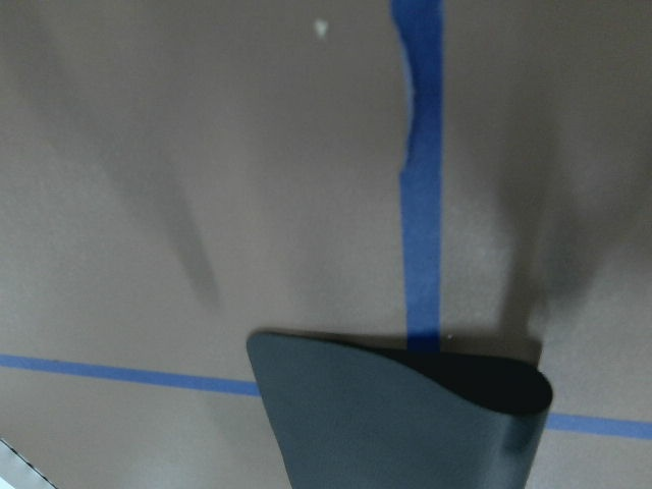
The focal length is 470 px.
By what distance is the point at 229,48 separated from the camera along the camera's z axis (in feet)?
0.35

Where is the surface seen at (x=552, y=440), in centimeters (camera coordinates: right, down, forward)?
(8.8, 7.7, 18.3)

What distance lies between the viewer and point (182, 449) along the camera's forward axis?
0.26 m

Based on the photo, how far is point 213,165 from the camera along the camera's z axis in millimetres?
130

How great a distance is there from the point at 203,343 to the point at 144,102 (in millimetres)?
102

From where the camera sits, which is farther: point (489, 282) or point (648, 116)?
point (489, 282)

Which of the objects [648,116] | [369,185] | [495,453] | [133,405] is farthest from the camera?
[133,405]

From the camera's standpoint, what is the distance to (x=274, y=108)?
115 millimetres

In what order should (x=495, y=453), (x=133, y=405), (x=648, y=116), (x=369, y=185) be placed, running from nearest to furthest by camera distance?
(x=648, y=116) < (x=369, y=185) < (x=495, y=453) < (x=133, y=405)

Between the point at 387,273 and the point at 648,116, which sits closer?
the point at 648,116

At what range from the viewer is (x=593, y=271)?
0.13 m

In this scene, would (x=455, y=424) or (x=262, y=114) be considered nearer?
(x=262, y=114)

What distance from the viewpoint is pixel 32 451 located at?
312mm

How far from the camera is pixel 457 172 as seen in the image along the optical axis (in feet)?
0.38

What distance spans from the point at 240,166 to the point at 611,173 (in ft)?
0.30

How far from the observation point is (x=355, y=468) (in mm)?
201

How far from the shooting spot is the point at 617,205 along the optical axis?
0.11m

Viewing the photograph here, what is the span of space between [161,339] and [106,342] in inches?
1.15

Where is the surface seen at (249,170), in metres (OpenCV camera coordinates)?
(-0.021, -0.020, 0.129)

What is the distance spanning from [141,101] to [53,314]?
12.1cm

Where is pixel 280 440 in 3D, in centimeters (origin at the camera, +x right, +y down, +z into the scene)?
(-2.1, 9.0, 21.4)

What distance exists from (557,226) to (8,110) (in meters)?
0.15

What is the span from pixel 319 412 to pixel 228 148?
0.376 ft
